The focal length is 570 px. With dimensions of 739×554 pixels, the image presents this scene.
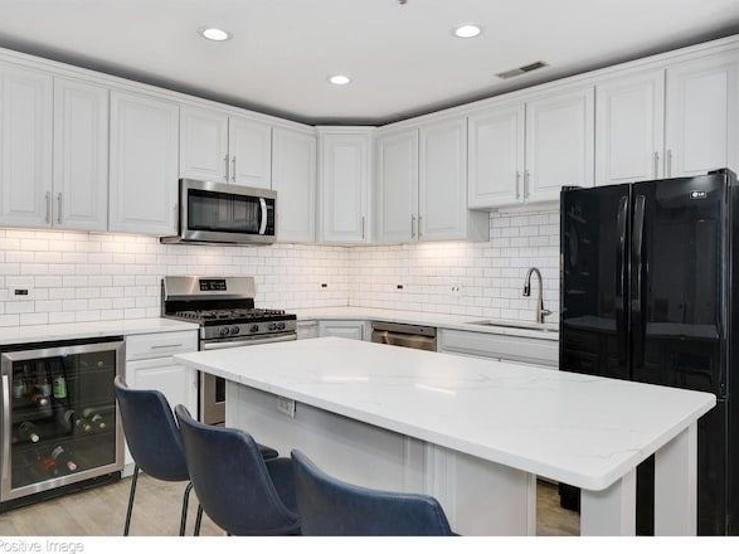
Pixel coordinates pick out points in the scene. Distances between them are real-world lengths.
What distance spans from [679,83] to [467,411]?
8.33 ft

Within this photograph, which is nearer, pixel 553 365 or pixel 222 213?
pixel 553 365

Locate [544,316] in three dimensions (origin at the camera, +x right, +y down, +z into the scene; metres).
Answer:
(1.20, 0.27, 3.89)

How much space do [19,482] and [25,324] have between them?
37.7 inches

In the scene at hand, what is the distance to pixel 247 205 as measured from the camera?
4.15m

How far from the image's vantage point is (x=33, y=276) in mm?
3429

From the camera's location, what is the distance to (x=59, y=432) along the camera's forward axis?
10.2ft

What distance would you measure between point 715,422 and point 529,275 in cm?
160

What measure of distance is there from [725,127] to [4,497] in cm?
408

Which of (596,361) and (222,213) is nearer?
(596,361)

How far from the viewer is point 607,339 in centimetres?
276

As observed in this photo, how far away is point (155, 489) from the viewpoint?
3.12 m

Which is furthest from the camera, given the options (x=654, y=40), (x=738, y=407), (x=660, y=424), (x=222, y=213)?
(x=222, y=213)

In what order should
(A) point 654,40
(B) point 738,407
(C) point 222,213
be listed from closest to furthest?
(B) point 738,407 → (A) point 654,40 → (C) point 222,213

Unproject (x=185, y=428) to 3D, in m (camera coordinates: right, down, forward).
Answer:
(-0.51, 0.42, 1.58)

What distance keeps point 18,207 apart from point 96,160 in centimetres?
52

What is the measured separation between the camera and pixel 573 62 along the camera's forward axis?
343 centimetres

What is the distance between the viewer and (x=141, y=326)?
335 cm

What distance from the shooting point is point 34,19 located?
2.87 meters

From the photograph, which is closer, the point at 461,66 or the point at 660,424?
the point at 660,424

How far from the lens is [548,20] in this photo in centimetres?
287

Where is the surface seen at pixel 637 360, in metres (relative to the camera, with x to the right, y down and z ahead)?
(1.26, 0.39, 2.66)

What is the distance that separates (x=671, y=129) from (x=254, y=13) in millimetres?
2281
